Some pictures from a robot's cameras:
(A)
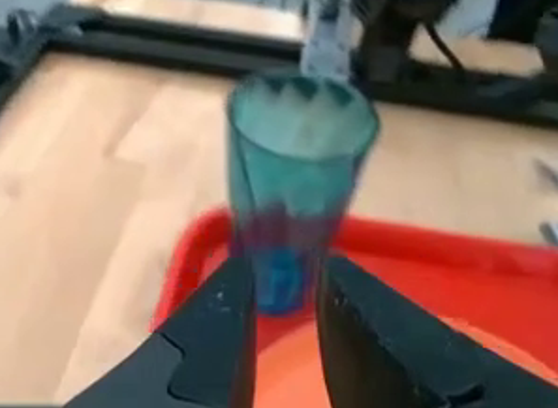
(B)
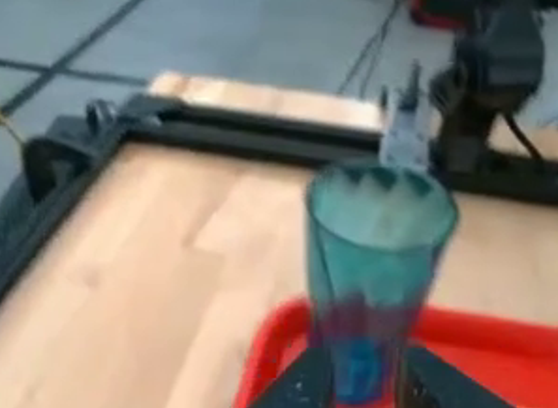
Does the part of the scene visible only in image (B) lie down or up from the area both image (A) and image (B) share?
Up.
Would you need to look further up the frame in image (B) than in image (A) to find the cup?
No.
